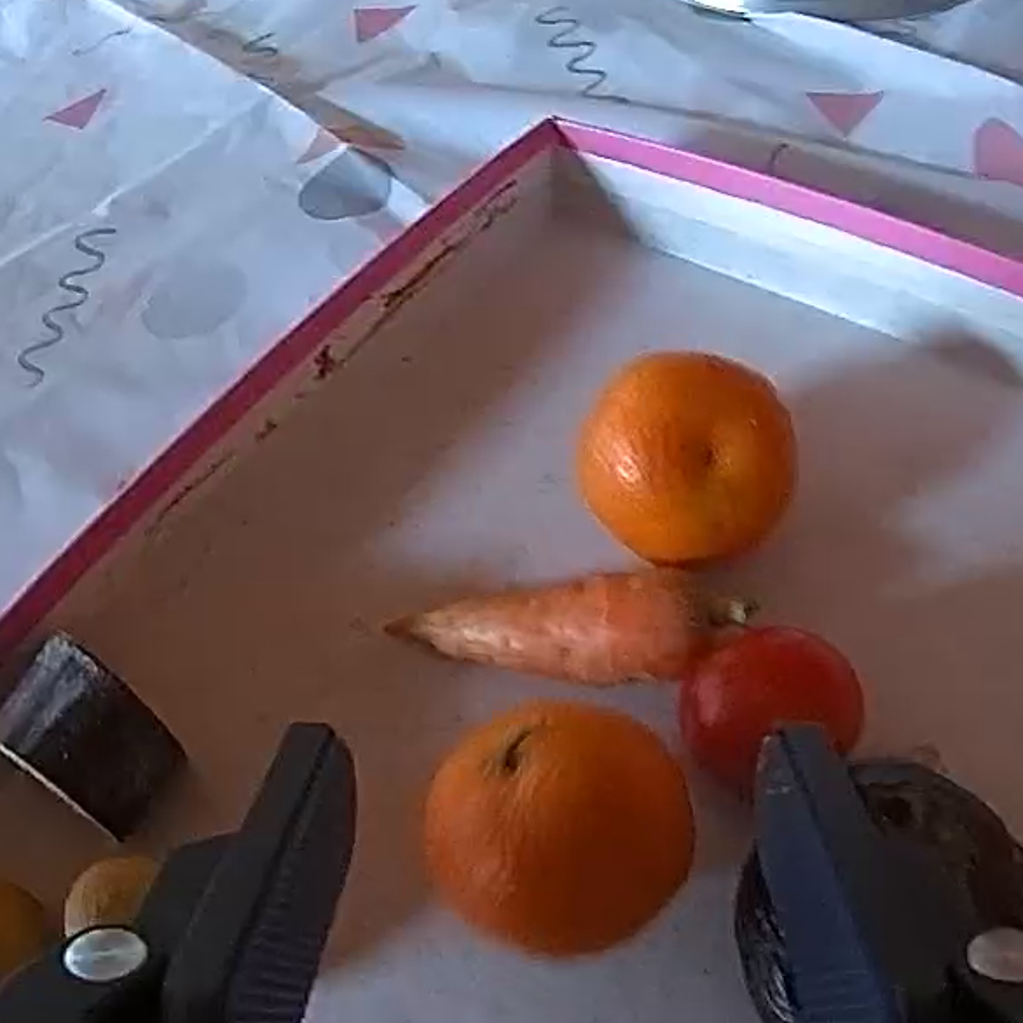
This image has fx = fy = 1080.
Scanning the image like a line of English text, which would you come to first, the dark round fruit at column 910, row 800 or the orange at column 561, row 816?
The orange
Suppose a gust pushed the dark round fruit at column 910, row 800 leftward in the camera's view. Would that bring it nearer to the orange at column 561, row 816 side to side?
Yes
